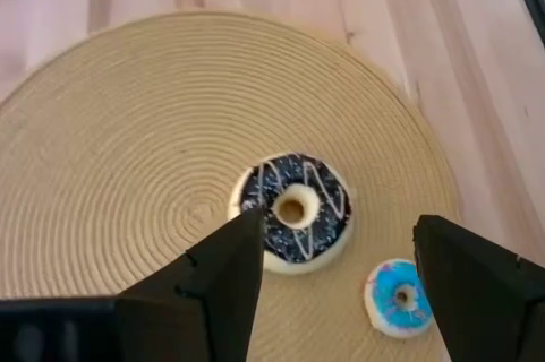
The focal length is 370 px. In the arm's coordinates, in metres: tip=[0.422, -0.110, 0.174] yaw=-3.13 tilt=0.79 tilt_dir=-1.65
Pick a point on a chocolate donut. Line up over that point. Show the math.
Chocolate donut: at (292, 209)
Spot straight below the gripper: (305, 286)
Offset right in the image ≈ -0.010 m
Offset up in the image ≈ 0.046 m
Image right, in the arm's axes = (cos(yaw), sin(yaw)) = (cos(-3.13), sin(-3.13)) = (-1.000, -0.012)
Image up, in the arm's axes = (-sin(yaw), cos(yaw)) = (0.012, -1.000)
Move = offset right * image right + offset up * image up = -0.010 * (-1.000, -0.012) + 0.046 * (0.012, -1.000) = (0.011, -0.046) m
New position = tip + move = (0.422, -0.110) + (0.011, -0.046) = (0.433, -0.156) m
Length of the move = sqrt(0.011^2 + (-0.046)^2) = 0.047 m
Already lined up (within 0.02 m)? 0.047 >= 0.02, so no
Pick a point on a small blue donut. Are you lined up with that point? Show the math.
Small blue donut: at (399, 296)
Spot straight below the gripper: (305, 286)
Offset right in the image ≈ 0.062 m
Offset up in the image ≈ -0.008 m
Image right, in the arm's axes = (cos(yaw), sin(yaw)) = (cos(-3.13), sin(-3.13)) = (-1.000, -0.012)
Image up, in the arm's axes = (-sin(yaw), cos(yaw)) = (0.012, -1.000)
Move = offset right * image right + offset up * image up = 0.062 * (-1.000, -0.012) + (-0.008) * (0.012, -1.000) = (-0.062, 0.007) m
New position = tip + move = (0.422, -0.110) + (-0.062, 0.007) = (0.360, -0.103) m
Length of the move = sqrt((-0.062)^2 + 0.007^2) = 0.062 m
Lined up (within 0.02 m)? 0.062 >= 0.02, so no
